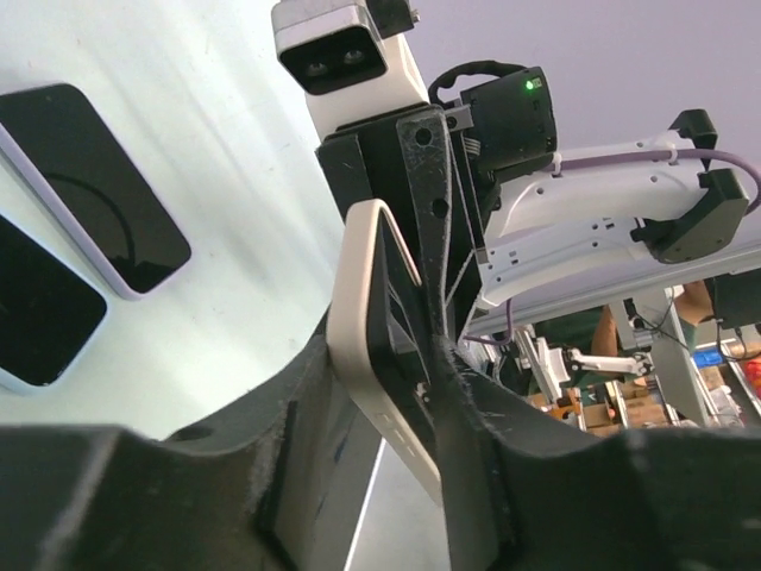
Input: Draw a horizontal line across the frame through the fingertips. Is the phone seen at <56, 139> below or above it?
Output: above
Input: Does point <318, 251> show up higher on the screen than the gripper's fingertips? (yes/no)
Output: yes
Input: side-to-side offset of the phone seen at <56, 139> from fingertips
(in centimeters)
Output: left by 21.4 centimeters
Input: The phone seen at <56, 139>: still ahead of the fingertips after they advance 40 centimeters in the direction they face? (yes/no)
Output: no
